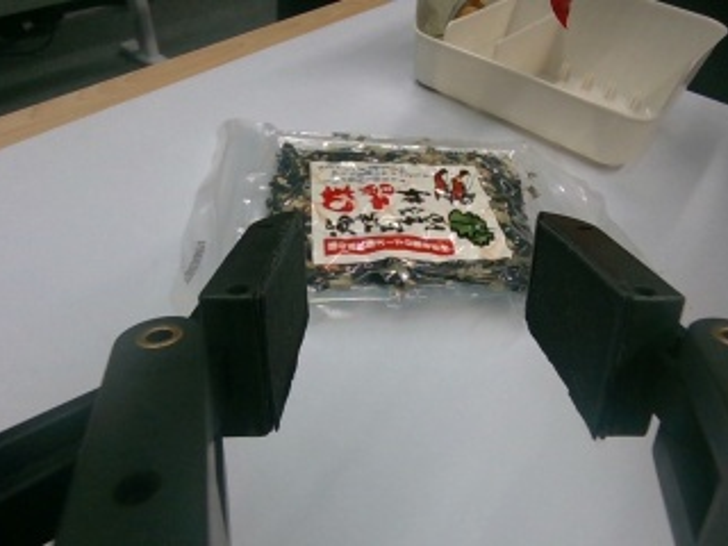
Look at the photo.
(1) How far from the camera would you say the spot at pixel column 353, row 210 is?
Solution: 31.3 cm
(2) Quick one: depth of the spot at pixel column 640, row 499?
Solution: 21.8 cm
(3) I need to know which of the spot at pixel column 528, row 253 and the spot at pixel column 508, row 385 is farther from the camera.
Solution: the spot at pixel column 528, row 253
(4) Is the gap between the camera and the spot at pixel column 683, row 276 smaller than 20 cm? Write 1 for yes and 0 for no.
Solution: 0
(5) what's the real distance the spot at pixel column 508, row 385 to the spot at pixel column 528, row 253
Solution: 8.9 cm
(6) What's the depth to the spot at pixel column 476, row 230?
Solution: 30.6 cm
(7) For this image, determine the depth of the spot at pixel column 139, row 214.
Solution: 31.9 cm
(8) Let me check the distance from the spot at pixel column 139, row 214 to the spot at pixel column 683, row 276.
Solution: 35.8 cm
